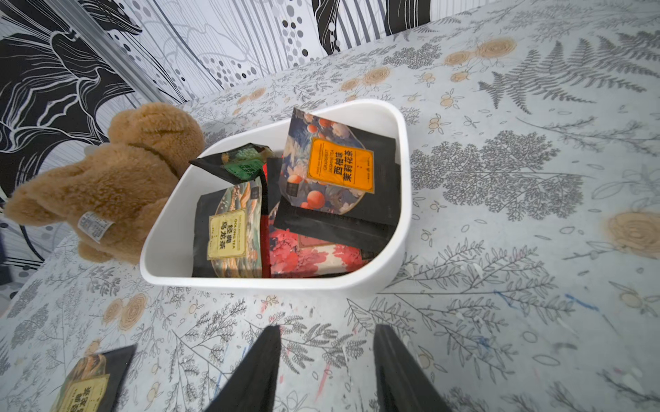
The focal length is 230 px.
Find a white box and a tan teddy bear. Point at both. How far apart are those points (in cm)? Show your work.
White box: pixel (166, 259), depth ≈ 22.4 cm
Tan teddy bear: pixel (108, 193), depth ≈ 24.5 cm
Gap in the image plane ≈ 9.7 cm
Depth gap = 24.5 - 22.4 = 2.1 cm
Total distance = √(gap in the image plane² + depth gap²) = √(9.7² + 2.1²) = 9.9 cm
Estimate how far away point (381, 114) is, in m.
0.202
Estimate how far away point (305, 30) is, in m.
0.438
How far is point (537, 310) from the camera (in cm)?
13.9
